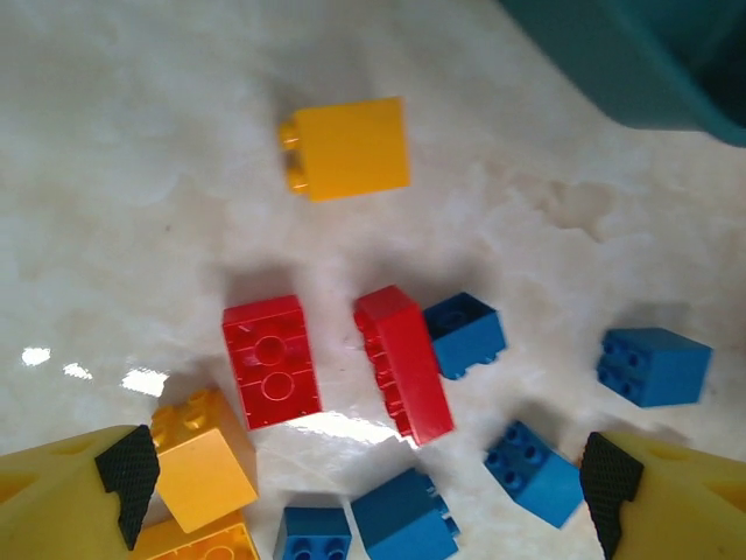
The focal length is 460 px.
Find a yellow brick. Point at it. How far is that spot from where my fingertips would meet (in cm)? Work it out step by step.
Where the fingertips would meet: pixel (369, 451), depth ≈ 9.4 cm
Yellow brick: pixel (347, 146), depth ≈ 16.0 cm
Forward = object depth - fingertip depth = 16.0 - 9.4 = 6.6 cm
Right of the fingertips ≈ -0.7 cm
Down from the fingertips ≈ -8.2 cm
Straight-line distance = √(forward² + right² + down²) = √(6.6² + (-0.7)² + (-8.2)²) = 10.5 cm
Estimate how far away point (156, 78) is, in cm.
16.7
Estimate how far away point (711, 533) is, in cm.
6.1
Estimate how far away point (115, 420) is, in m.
0.194
